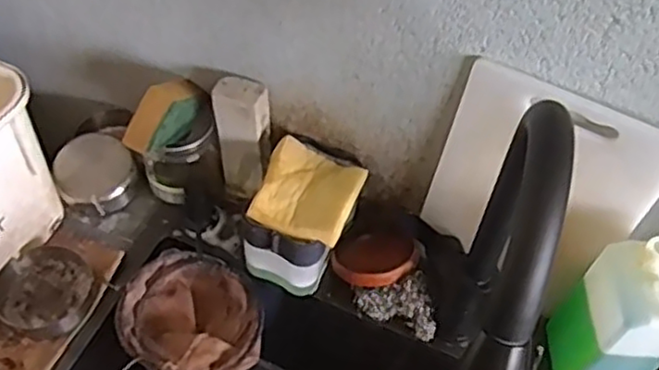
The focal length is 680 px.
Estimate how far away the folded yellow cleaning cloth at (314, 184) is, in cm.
70.7
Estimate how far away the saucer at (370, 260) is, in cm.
76.8
